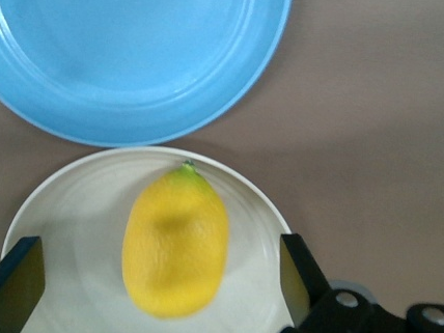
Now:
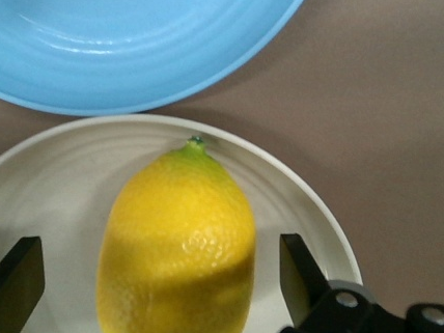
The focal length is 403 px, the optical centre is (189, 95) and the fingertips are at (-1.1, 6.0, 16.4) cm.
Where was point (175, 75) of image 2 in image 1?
[176, 119]
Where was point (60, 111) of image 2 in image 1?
[95, 143]
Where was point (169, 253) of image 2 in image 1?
[172, 240]
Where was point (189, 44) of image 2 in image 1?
[185, 96]
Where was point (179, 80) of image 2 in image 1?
[179, 122]
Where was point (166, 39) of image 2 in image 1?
[170, 92]
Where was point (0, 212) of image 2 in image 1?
[48, 211]
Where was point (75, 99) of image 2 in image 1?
[106, 134]
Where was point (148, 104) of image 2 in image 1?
[157, 139]
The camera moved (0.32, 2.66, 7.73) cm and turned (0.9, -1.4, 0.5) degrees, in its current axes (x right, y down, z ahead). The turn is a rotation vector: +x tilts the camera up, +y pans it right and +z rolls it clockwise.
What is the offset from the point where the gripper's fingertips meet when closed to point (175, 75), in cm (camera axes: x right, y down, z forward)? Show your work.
Match in image 1: (176, 119)
Lens distortion: small
Without the rotation = (176, 119) rotated by (-0.9, 1.4, -0.5) degrees = (186, 125)
Parallax in y = 125 − 75 = 50 px
Pixels from centre = 125 − 95 = 30 px
Depth = (focal length × move down − pixels from centre × move ahead) ÷ parallax = (403 × 2.66 − 30 × 7.73) ÷ 50 = (1071.98 − 231.9) ÷ 50 = 840.08 ÷ 50 = 16.8 cm
Right of the camera = (x − centre x) × depth ÷ focal length = (175 − 189) × 16.8 ÷ 403 = -0.6 cm
Down from the camera = (y − centre y) × depth ÷ focal length = (75 − 95) × 16.8 ÷ 403 = -0.8 cm
From the fingertips = (right, down, depth) − fingertips = (-0.6, -0.8, 16.8) − (-1.1, 6.0, 16.4) = (0.5, -6.8, 0.4) cm
If I closed now, would that point be between the fingertips? no
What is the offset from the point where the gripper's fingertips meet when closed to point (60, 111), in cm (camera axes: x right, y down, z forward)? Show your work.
Match in image 1: (95, 143)
Lens distortion: small
Without the rotation = (95, 143) rotated by (-0.9, 1.4, -0.5) degrees = (106, 150)
Parallax in x = 106 − 60 = 46 px
Pixels from centre = 106 − 189 = -83 px
Depth = (focal length × move right − pixels from centre × move ahead) ÷ parallax = (403 × 0.32 − (-83) × 7.73) ÷ 46 = (128.96 − (-641.59)) ÷ 46 = 770.55 ÷ 46 = 16.8 cm
Right of the camera = (x − centre x) × depth ÷ focal length = (60 − 189) × 16.8 ÷ 403 = -5.4 cm
Down from the camera = (y − centre y) × depth ÷ focal length = (111 − 95) × 16.8 ÷ 403 = 0.7 cm
From the fingertips = (right, down, depth) − fingertips = (-5.4, 0.7, 16.8) − (-1.1, 6.0, 16.4) = (-4.3, -5.3, 0.4) cm
If I closed now, would that point be between the fingertips? no
